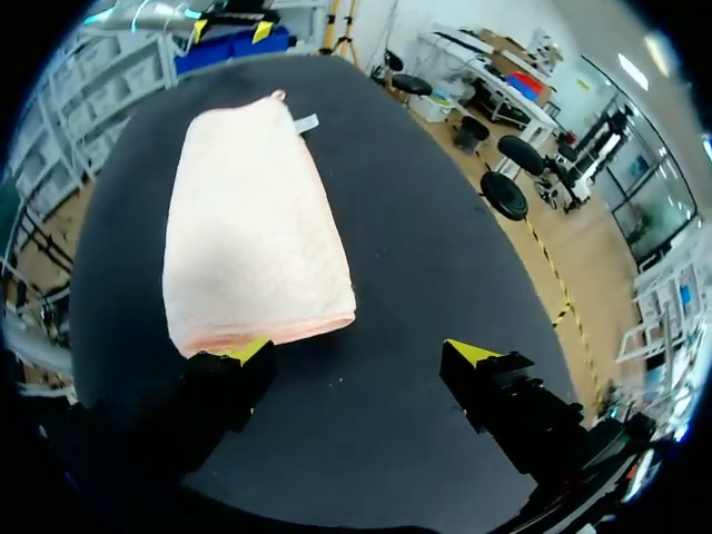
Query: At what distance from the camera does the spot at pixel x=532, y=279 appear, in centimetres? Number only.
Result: 119.1
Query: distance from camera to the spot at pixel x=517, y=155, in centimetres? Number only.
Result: 86.8
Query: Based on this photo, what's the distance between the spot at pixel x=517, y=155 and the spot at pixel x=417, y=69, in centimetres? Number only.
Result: 164.4
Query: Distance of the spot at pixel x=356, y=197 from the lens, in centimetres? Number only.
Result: 28.6
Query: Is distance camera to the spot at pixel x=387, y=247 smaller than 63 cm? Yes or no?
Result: Yes
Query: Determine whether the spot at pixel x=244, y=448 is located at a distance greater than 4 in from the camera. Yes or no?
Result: Yes
